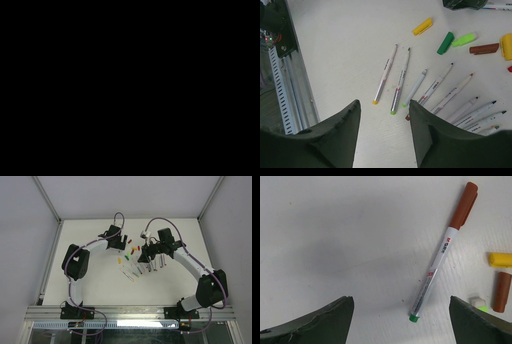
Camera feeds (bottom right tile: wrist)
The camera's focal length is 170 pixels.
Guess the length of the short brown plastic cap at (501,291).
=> 1.6 inches
